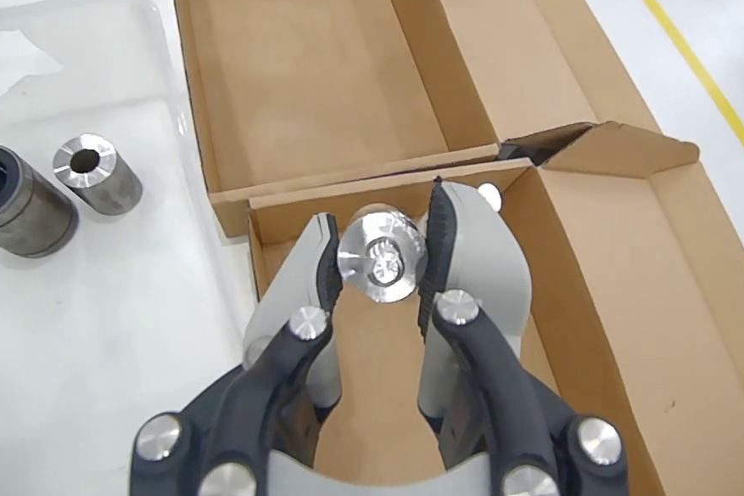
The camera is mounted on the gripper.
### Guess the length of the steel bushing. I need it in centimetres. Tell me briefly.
I'd put the steel bushing at 6.2 cm.

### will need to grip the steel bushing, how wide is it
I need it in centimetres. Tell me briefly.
Something like 3.7 cm.

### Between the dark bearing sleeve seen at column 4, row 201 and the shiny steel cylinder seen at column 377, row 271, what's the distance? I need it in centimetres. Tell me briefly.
Straight line: 24.5 cm.

